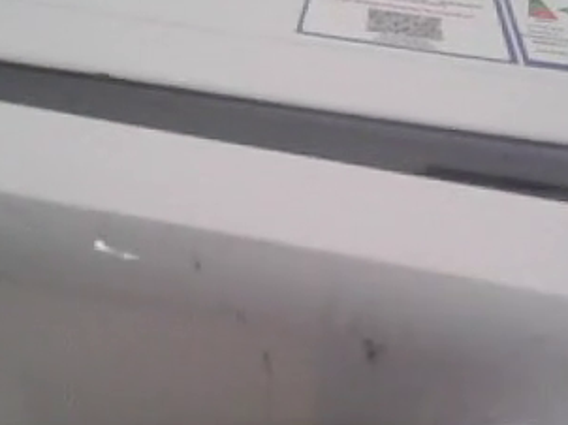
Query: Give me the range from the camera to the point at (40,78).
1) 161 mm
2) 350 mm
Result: 1
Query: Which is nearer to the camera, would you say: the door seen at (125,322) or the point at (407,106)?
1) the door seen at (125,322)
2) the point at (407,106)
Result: 1
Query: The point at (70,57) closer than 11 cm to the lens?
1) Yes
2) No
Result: 2
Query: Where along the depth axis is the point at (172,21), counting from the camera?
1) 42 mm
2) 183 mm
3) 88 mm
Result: 2
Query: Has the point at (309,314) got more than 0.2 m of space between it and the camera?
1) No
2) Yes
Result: 1
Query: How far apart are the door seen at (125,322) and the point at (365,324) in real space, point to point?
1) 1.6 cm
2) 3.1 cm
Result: 2
